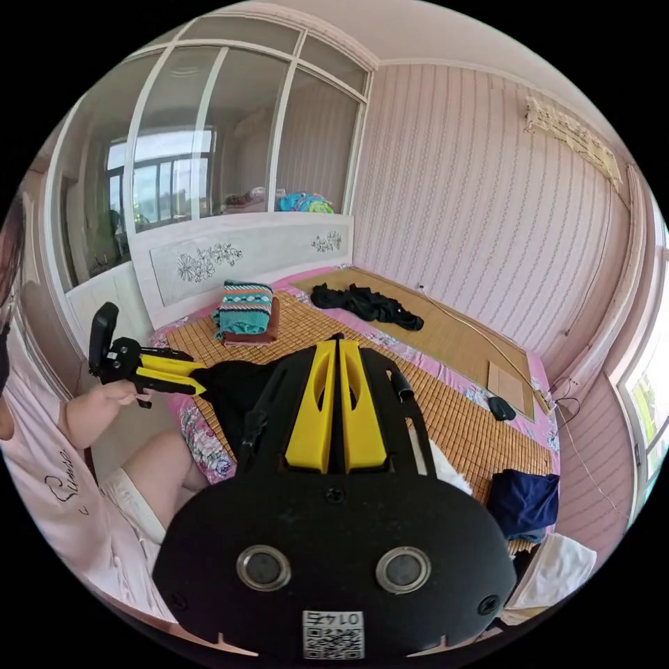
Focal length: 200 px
| nearer of the spot at (189,481) and the spot at (459,221) | The spot at (189,481) |
| depth to the spot at (378,244) | 6 feet |
| sensor-to-spot at (428,273) distance | 5 feet |
| the spot at (450,413) or the spot at (502,320) nearer camera | The spot at (450,413) |
| the spot at (412,213) depth estimate | 5 feet |
